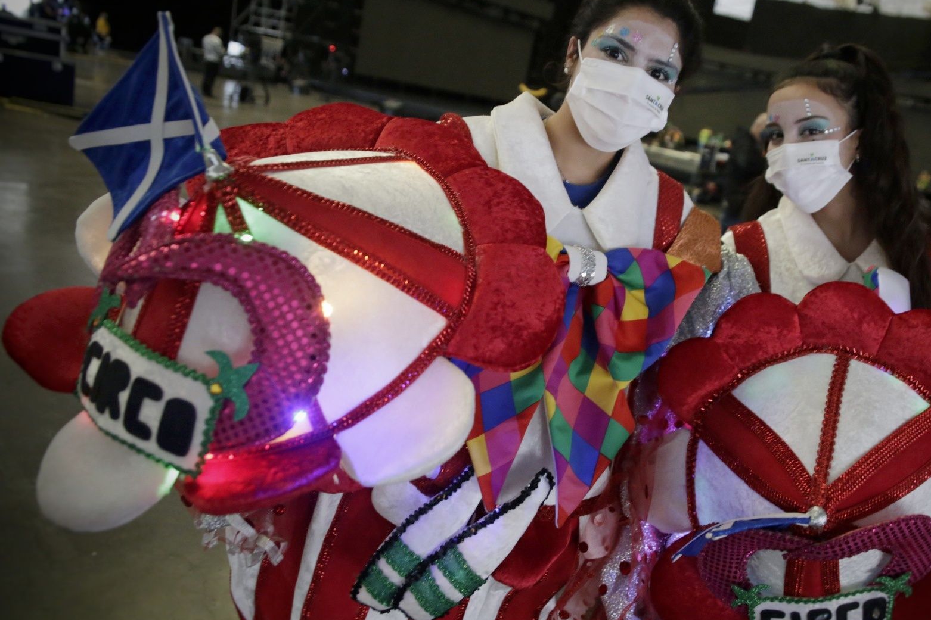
As far as I can tell, the multicolor harlequin bow tie is 4 feet from the camera.
